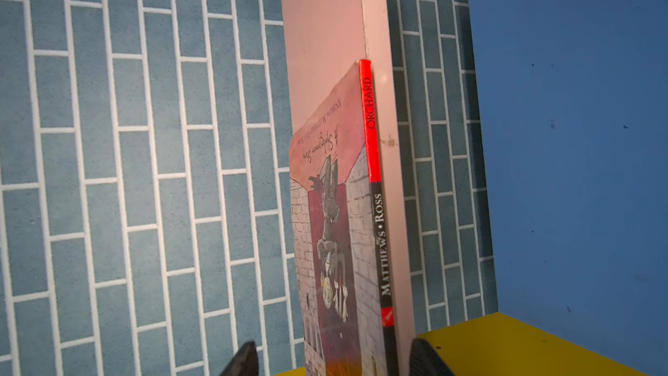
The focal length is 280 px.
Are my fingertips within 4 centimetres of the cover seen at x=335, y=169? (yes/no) no
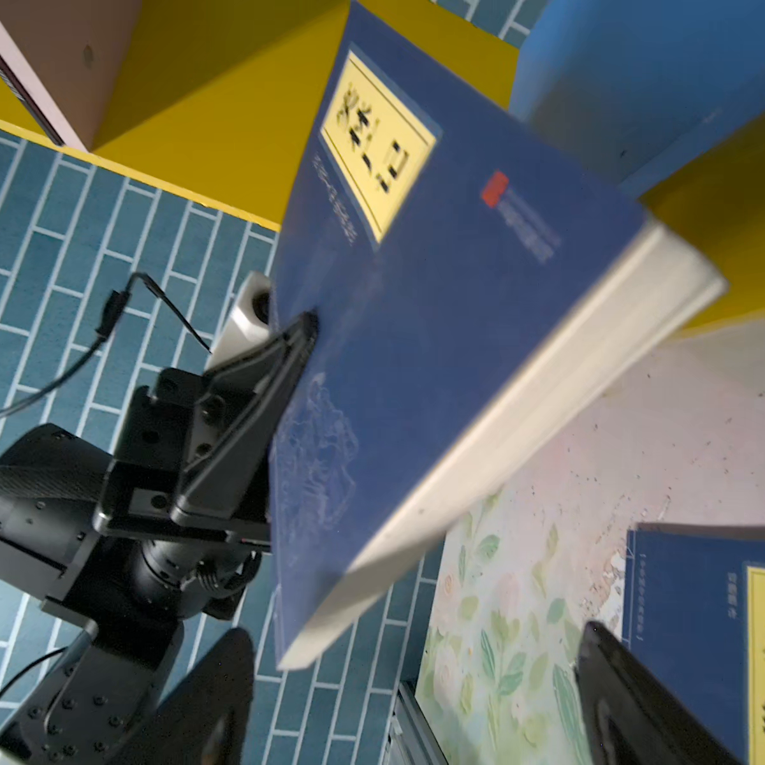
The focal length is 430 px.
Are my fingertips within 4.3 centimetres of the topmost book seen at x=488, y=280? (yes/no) no
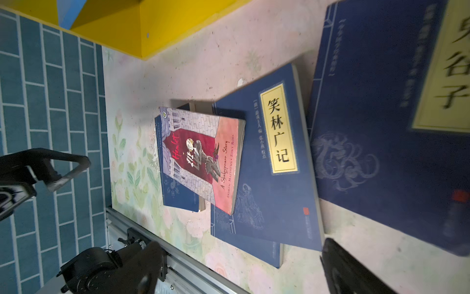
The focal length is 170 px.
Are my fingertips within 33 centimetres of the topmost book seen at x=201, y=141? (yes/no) yes
